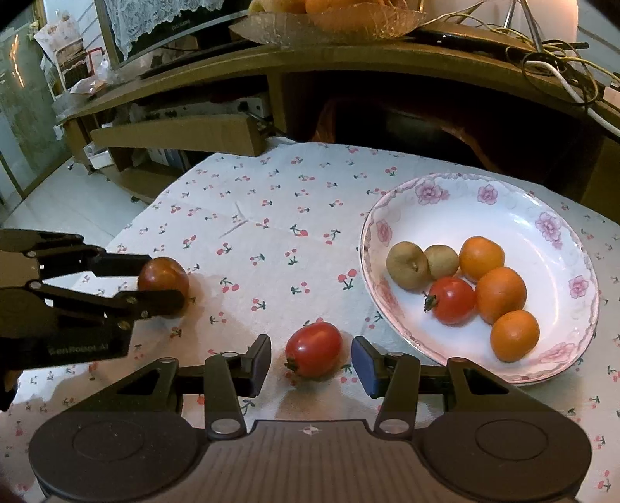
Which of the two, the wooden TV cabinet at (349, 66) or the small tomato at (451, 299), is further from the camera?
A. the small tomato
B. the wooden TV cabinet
B

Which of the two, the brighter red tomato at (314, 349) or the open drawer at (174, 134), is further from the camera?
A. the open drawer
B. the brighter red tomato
A

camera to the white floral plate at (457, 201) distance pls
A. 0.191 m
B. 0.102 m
A

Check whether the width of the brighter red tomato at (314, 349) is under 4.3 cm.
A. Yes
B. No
A

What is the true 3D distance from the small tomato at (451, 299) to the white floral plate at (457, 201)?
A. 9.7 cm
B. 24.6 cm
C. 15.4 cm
A

